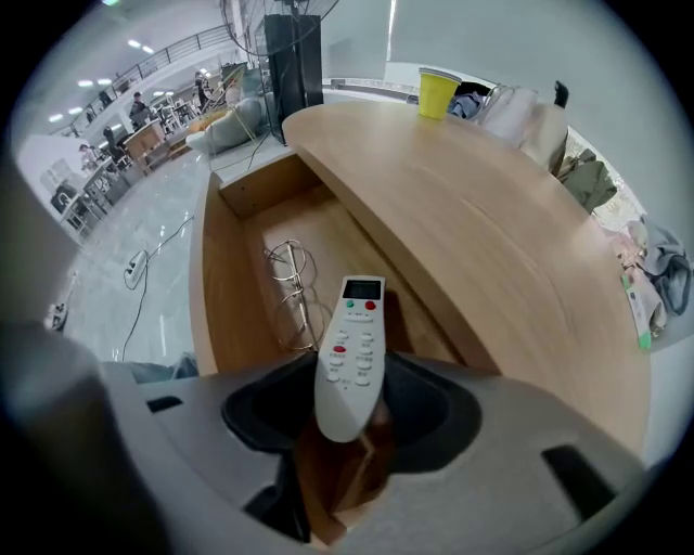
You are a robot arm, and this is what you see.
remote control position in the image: (350, 364)
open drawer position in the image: (222, 292)
